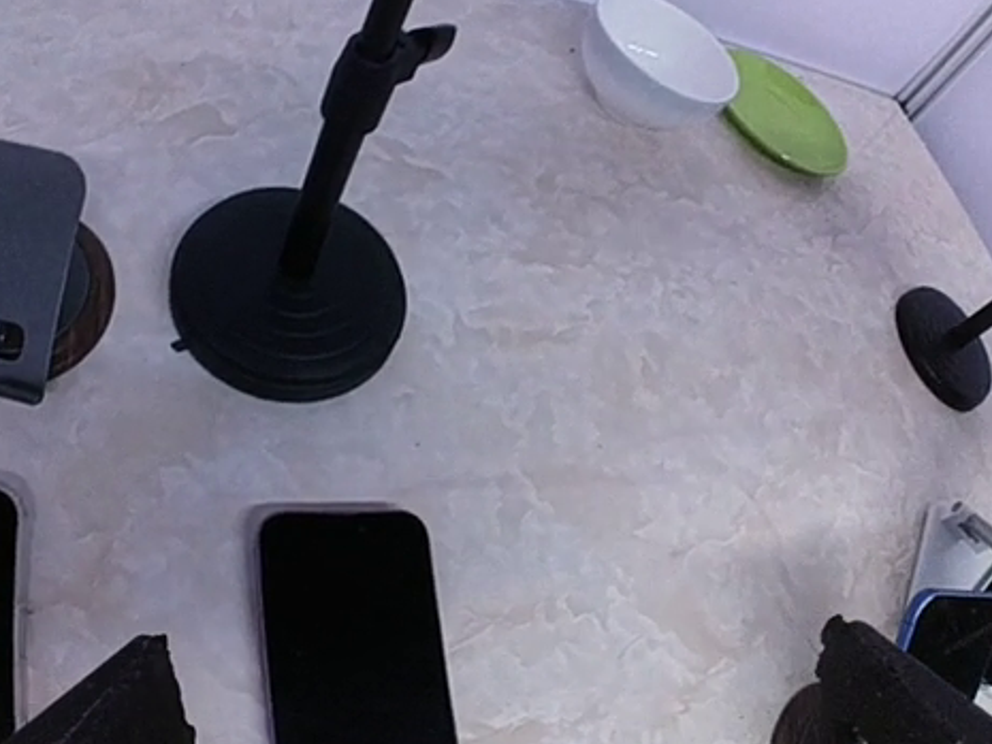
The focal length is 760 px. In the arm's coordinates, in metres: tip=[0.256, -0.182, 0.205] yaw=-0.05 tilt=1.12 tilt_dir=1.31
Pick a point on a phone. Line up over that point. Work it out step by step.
Phone: pixel (363, 721)
Going straight down, the gripper lands at: (294, 732)
Error right in the picture ~ 0.027 m
Error up in the picture ~ 0.007 m
Picture right, in the arm's axes = (cos(yaw), sin(yaw)) = (cos(-0.05), sin(-0.05)) = (0.999, -0.050)
Picture up, in the arm's axes = (-sin(yaw), cos(yaw)) = (0.050, 0.999)
Move = error right * picture right + error up * picture up = 0.027 * (0.999, -0.050) + 0.007 * (0.050, 0.999) = (0.027, 0.006) m
New position = tip + move = (0.256, -0.182) + (0.027, 0.006) = (0.283, -0.176) m
Length of the move = sqrt(0.027**2 + 0.006**2) = 0.028 m
Already lined up (within 0.02 m)? 0.028 >= 0.02, so no
